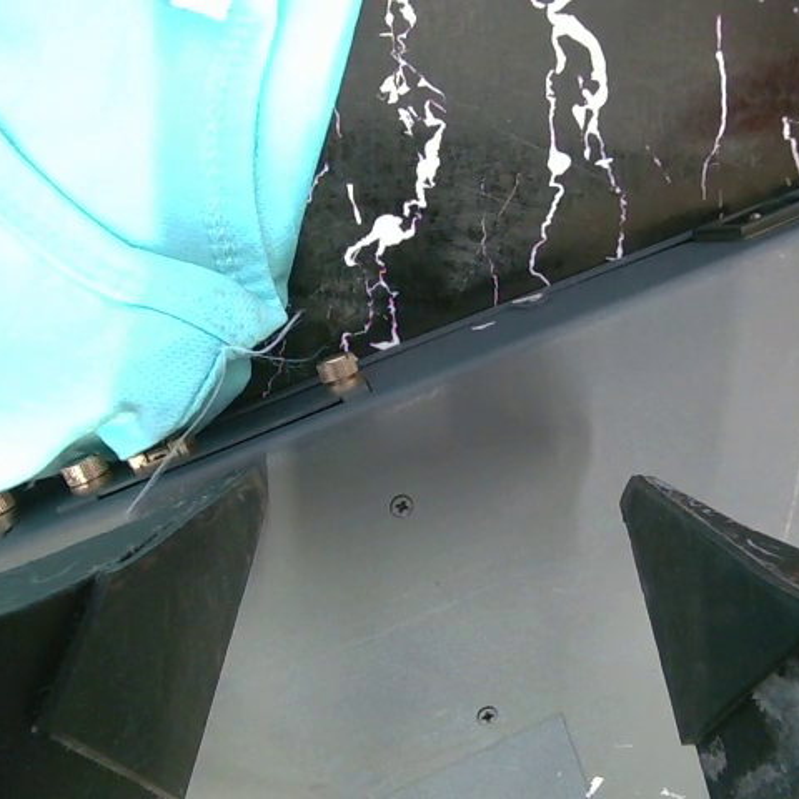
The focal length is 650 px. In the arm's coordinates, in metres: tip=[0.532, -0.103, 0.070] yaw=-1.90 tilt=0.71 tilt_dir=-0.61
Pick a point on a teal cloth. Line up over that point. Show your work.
Teal cloth: at (115, 150)
Going straight down, the gripper lands at: (427, 473)
Offset right in the picture ≈ -0.072 m
Offset up in the picture ≈ 0.077 m
Picture right, in the arm's axes = (cos(yaw), sin(yaw)) = (cos(-1.90), sin(-1.90)) = (-0.323, -0.946)
Picture up, in the arm's axes = (-sin(yaw), cos(yaw)) = (0.946, -0.323)
Move = offset right × picture right + offset up × picture up = -0.072 × (-0.323, -0.946) + 0.077 × (0.946, -0.323) = (0.096, 0.043) m
New position = tip + move = (0.532, -0.103) + (0.096, 0.043) = (0.628, -0.060) m
Distance to move = √(0.096² + 0.043²) = 0.105 m
Lined up before the move (within 0.02 m)? 0.105 ≥ 0.02, so no
